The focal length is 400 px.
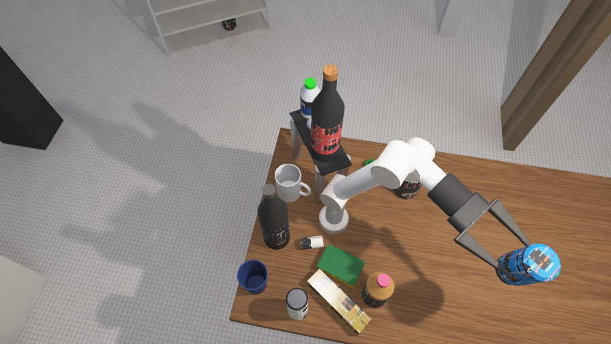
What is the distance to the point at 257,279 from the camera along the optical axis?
110.7 centimetres

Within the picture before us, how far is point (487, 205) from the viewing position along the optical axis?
809mm

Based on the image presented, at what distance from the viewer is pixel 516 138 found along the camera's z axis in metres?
2.054

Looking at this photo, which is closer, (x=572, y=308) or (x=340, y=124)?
(x=340, y=124)

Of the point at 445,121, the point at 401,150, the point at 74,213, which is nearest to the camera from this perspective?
the point at 401,150

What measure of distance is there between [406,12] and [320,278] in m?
2.212

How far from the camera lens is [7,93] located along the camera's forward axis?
1.857m

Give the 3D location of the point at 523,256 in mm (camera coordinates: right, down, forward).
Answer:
(397, 155, 733)

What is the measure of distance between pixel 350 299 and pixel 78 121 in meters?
1.937

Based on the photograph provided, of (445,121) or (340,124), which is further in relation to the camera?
(445,121)

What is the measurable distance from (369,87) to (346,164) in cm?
142.0

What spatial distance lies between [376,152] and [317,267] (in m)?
0.439

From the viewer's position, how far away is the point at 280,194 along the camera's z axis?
3.938 ft

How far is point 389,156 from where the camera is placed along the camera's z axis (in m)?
0.766

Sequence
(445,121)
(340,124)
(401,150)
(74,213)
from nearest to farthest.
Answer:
(401,150)
(340,124)
(74,213)
(445,121)

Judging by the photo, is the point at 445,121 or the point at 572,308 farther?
the point at 445,121

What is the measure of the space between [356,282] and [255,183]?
42.28 inches

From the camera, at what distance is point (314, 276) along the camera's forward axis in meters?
1.077

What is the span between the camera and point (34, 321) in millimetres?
1718

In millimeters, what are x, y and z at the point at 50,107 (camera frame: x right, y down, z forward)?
(-1354, -343, 2138)

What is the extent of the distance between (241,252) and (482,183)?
110.2 centimetres

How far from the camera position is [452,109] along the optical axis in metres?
2.289

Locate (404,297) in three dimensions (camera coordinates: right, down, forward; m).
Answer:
(0.266, 0.338, 1.087)
